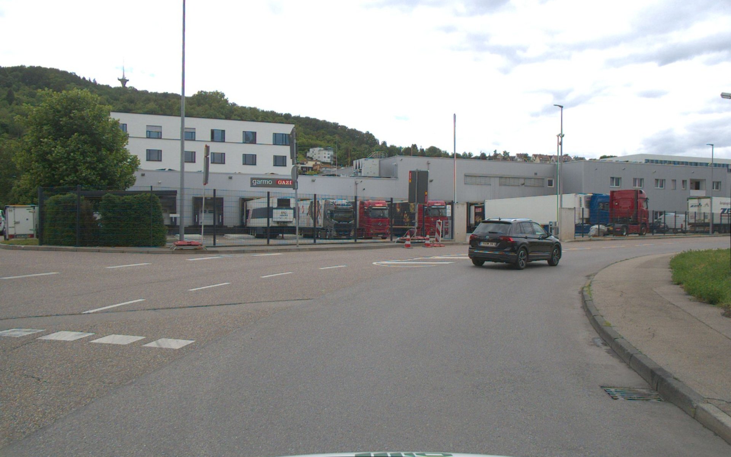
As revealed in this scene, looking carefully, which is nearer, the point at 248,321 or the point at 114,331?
the point at 114,331

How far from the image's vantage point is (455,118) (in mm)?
34976

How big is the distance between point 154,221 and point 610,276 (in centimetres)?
1533

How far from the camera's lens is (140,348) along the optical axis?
704 centimetres

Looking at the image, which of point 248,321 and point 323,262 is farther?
point 323,262

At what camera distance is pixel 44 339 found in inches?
289

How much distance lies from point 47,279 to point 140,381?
8975mm

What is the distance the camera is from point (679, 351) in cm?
725

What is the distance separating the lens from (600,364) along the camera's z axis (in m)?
7.27

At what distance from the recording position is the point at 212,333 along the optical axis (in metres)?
8.05

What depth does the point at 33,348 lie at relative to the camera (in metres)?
6.92

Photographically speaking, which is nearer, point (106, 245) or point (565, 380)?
point (565, 380)

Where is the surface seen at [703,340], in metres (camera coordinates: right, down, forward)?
(4.20, 1.39, 7.77)

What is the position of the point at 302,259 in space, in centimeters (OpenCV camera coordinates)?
(-229, 110, 2023)

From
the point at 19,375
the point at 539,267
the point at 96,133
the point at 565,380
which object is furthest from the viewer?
the point at 96,133

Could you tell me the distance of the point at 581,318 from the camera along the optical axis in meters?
10.7

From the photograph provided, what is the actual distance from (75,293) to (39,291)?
737 millimetres

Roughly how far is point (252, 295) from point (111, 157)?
28.7 meters

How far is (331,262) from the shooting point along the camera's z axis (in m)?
19.8

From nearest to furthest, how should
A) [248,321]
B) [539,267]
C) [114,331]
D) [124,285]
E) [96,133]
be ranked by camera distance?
1. [114,331]
2. [248,321]
3. [124,285]
4. [539,267]
5. [96,133]

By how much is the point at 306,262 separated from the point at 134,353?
12.8m

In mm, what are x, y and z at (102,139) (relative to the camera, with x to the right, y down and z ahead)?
(-16347, -4939, 37363)

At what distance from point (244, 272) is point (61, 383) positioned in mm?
10295
